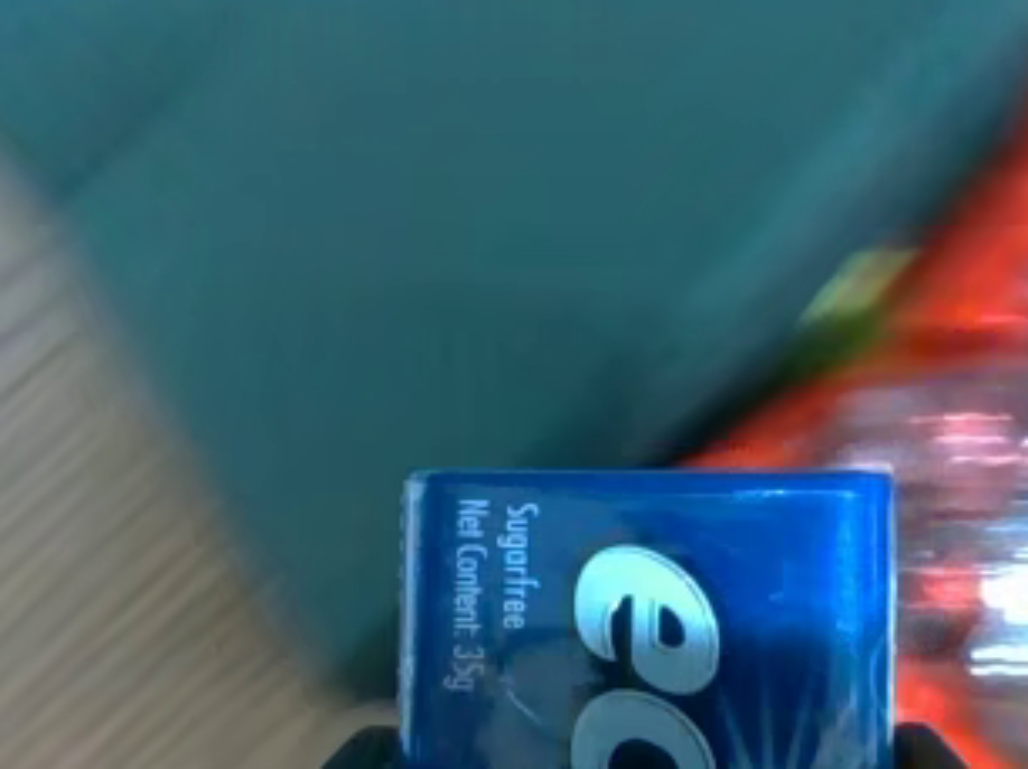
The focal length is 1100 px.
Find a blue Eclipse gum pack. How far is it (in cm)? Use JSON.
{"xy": [646, 606], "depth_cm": 7.8}
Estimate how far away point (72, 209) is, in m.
0.271
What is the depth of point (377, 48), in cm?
26.1
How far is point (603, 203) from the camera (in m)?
0.236
